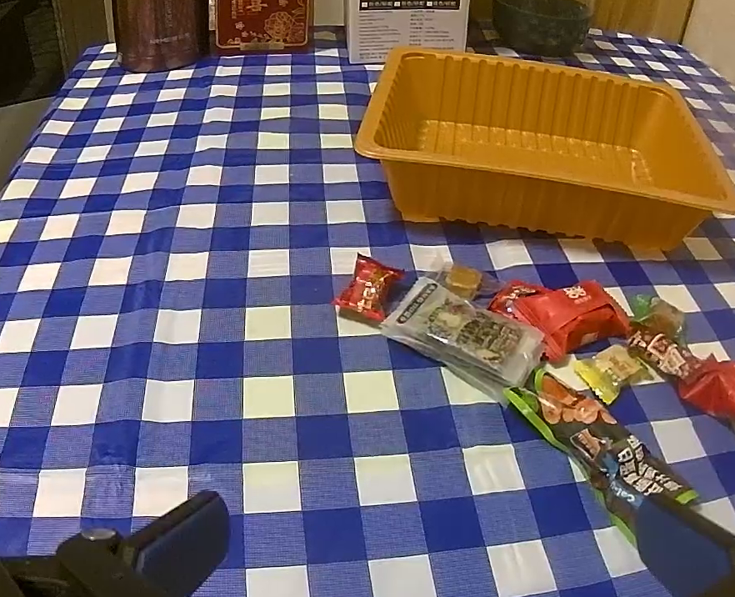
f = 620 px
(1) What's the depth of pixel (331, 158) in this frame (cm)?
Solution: 51.3 cm.
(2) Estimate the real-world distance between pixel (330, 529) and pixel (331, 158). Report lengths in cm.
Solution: 32.8 cm.
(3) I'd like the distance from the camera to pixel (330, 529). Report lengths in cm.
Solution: 27.2 cm.
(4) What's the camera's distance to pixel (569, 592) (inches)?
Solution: 9.7 in.
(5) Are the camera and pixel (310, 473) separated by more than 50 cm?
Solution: No.
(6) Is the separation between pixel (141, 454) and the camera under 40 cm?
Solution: Yes.
